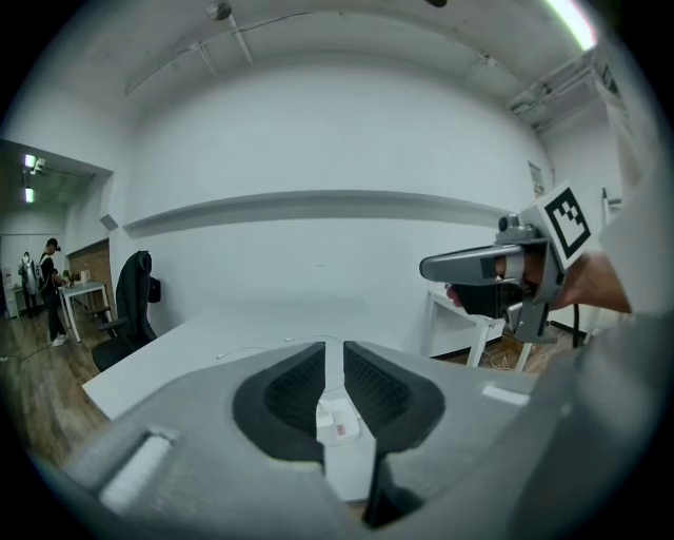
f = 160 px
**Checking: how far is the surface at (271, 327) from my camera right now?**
0.678m from the camera.

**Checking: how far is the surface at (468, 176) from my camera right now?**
0.967m from the camera.

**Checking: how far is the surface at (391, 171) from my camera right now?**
0.955m from the camera.

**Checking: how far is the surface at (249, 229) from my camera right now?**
1.126m from the camera.

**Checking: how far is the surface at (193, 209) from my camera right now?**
1.029m from the camera.

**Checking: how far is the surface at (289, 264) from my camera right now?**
1.163m from the camera.

